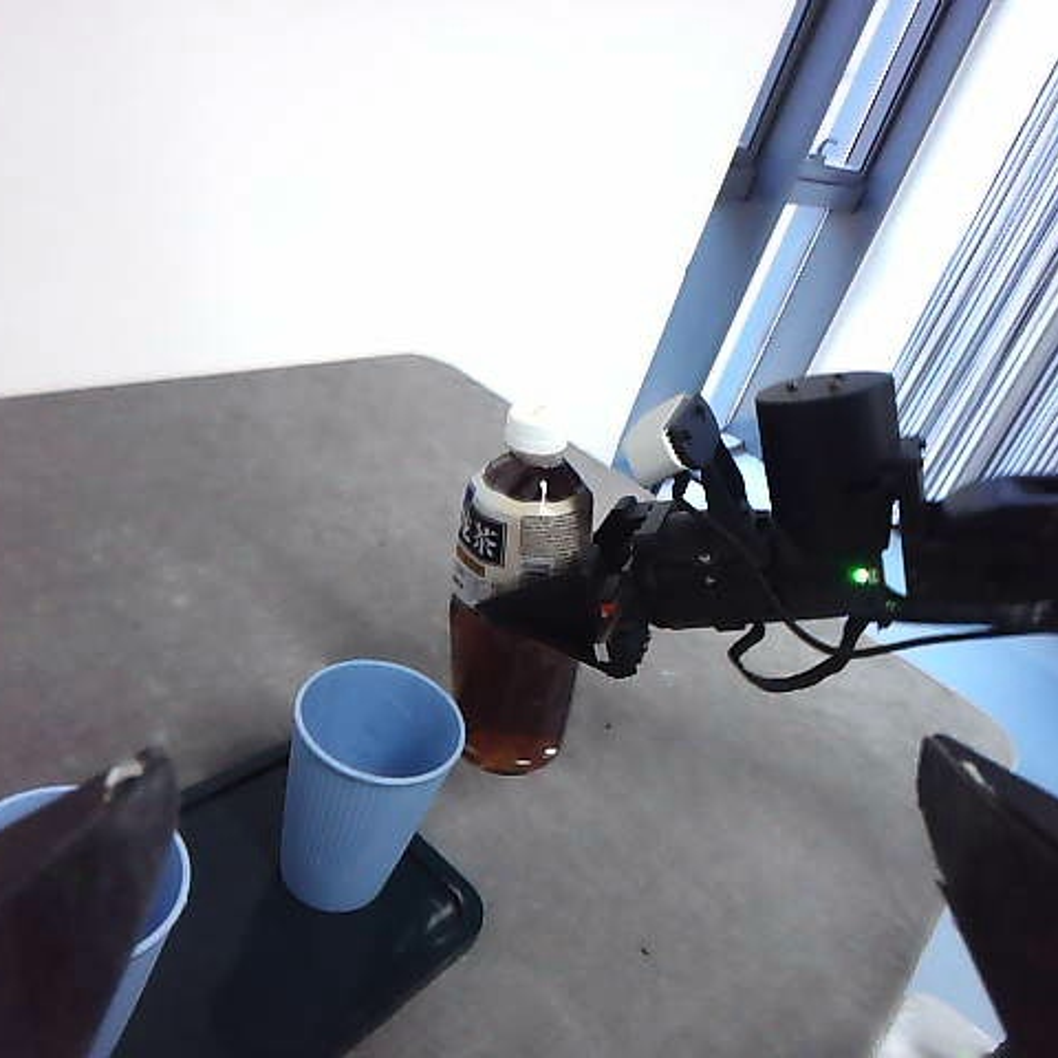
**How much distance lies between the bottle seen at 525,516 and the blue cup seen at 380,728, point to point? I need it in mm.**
I'd say 136 millimetres.

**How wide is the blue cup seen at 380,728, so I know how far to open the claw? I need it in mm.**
Around 72 millimetres across.

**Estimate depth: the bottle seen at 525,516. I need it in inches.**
Looks like 20.5 inches.

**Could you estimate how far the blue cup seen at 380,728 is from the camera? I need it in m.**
Estimated at 0.529 metres.

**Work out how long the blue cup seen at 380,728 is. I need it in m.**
close to 0.128 metres

